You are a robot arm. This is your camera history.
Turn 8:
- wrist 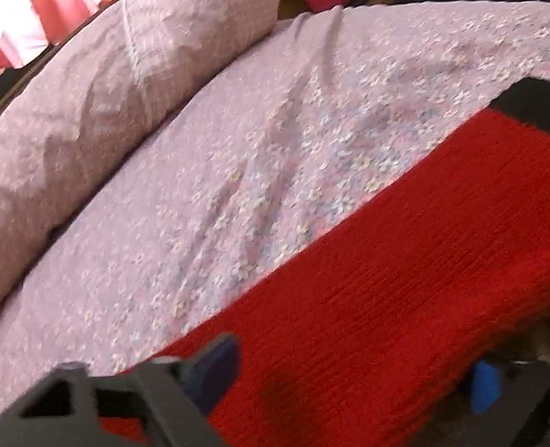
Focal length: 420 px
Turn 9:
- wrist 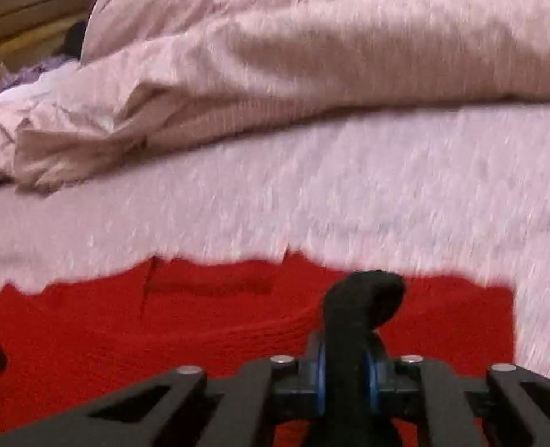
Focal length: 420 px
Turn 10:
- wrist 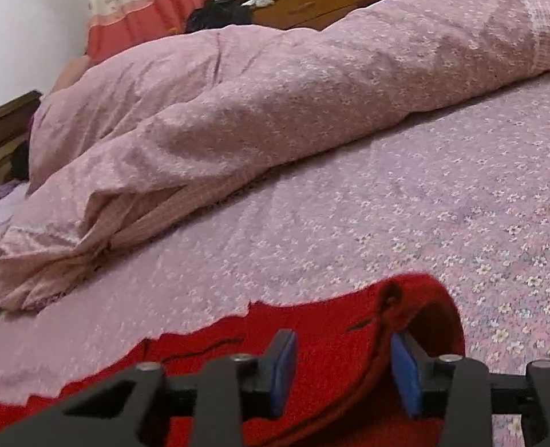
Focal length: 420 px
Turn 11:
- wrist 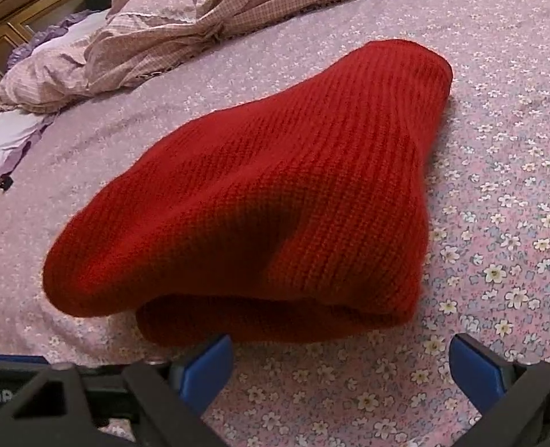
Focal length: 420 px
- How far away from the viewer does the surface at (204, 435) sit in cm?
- 6.5cm
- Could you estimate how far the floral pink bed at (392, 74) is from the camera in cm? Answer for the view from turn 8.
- 27.8cm
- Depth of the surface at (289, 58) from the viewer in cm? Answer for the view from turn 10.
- 62.2cm
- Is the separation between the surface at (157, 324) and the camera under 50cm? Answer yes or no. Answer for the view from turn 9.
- yes
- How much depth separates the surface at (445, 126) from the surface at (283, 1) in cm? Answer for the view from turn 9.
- 54.6cm
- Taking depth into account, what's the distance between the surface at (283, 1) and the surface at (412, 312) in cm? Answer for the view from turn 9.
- 101.3cm
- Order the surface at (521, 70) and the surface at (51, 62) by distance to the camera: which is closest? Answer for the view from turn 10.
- the surface at (521, 70)
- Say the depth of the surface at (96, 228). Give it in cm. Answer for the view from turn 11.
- 23.8cm
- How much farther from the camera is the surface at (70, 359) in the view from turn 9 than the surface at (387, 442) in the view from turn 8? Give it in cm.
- 17.2cm
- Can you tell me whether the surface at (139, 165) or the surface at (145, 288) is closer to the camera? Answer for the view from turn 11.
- the surface at (145, 288)
